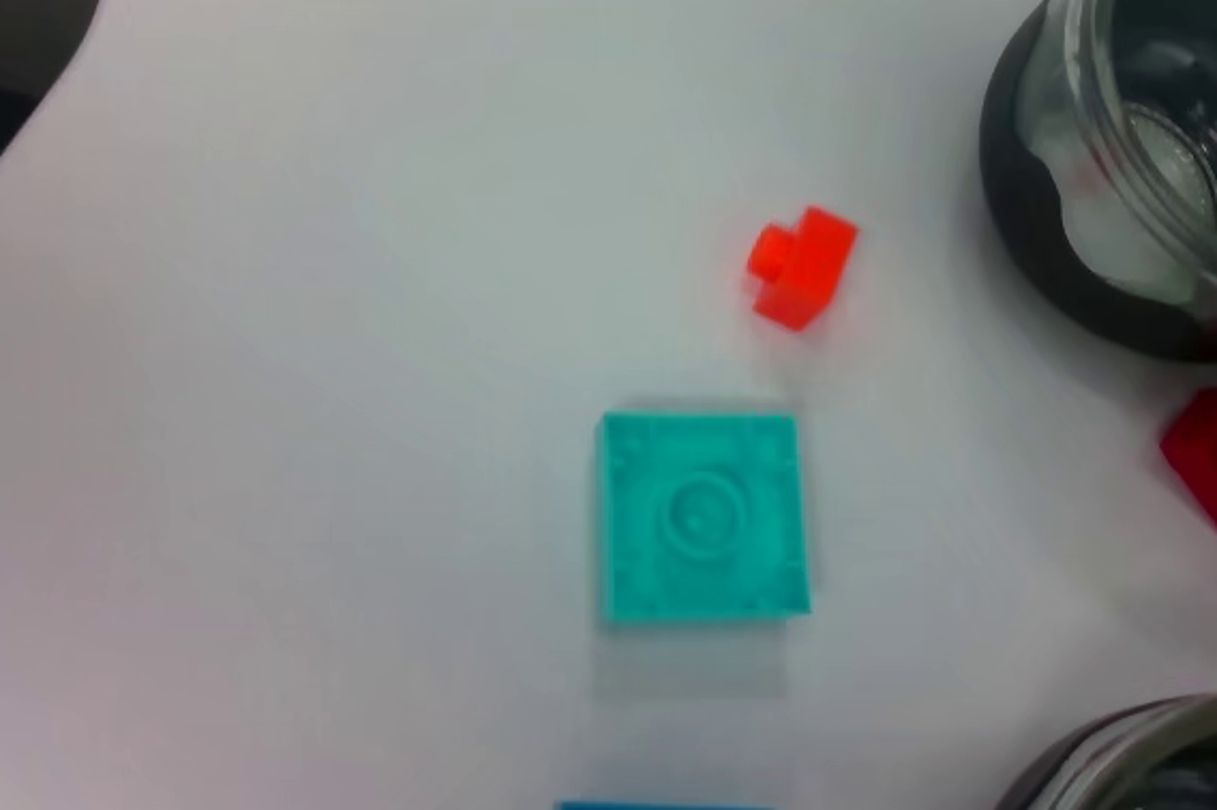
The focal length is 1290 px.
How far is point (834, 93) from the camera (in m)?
0.24
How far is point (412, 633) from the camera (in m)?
0.20
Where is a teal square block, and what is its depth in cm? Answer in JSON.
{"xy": [701, 515], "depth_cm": 20.6}
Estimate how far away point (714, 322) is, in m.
0.22
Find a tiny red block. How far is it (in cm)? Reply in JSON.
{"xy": [804, 264], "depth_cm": 21.6}
